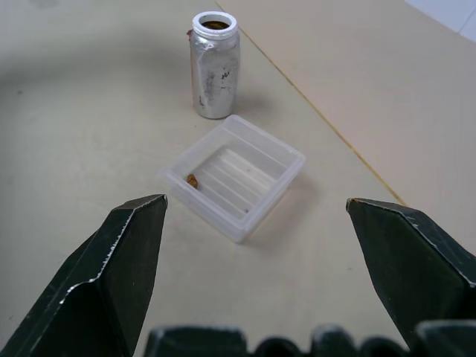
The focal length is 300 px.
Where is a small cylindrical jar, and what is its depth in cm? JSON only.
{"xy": [213, 36], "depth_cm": 27.4}
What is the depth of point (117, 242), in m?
0.065
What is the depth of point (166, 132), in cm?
33.1
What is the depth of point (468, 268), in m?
0.059
